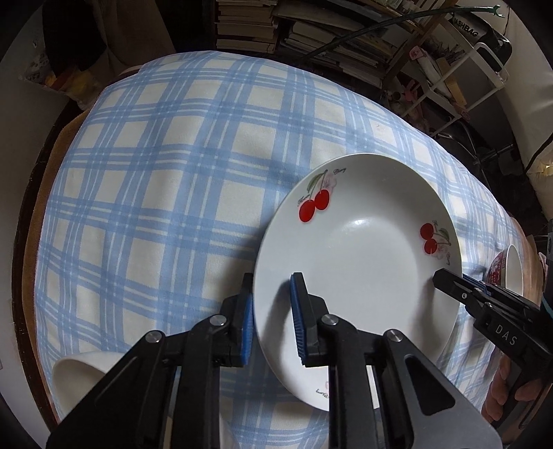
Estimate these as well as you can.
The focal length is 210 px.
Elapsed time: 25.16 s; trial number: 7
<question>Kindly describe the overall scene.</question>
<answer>A table covered with a blue and white checked cloth holds a white oval-looking plate, with black gripper fingers extending over it from the bottom of the view. Other white objects are partly visible at the lower left and right edges, and a hand appears at the lower right. Beyond the table, the background is cluttered with stacked items and a pale metal frame.</answer>
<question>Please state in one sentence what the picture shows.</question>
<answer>The picture shows black gripper fingers positioned over a white plate on a table covered with a checked cloth.</answer>
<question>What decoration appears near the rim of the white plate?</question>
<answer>The plate is decorated with red cherries and small leaves near its rim.</answer>
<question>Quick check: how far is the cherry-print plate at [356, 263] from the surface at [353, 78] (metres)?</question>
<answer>0.825 m</answer>
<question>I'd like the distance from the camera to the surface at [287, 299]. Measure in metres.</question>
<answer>0.118 m</answer>
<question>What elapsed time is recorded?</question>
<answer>The recorded elapsed time is 25.16 s.</answer>
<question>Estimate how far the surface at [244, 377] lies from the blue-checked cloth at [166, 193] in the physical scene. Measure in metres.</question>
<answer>0.133 m</answer>
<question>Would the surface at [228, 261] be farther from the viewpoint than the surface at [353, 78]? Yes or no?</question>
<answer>No</answer>
